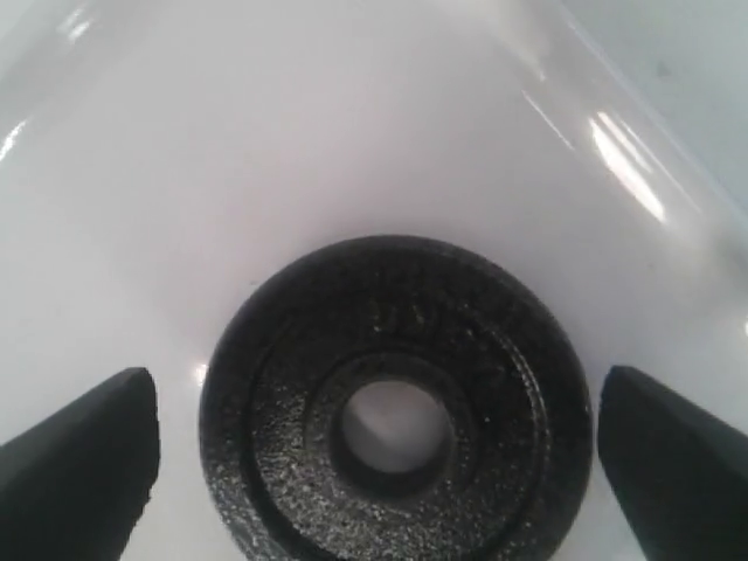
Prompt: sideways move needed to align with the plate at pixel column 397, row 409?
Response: Right 5 mm.

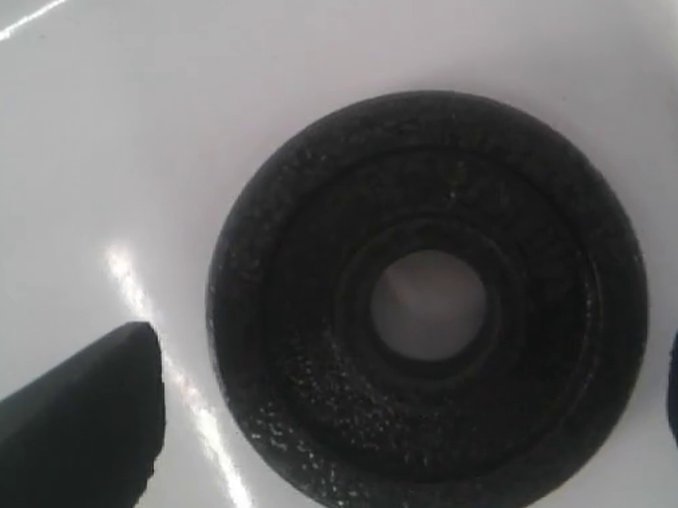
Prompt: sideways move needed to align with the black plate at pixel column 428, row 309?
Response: Right 3 mm.

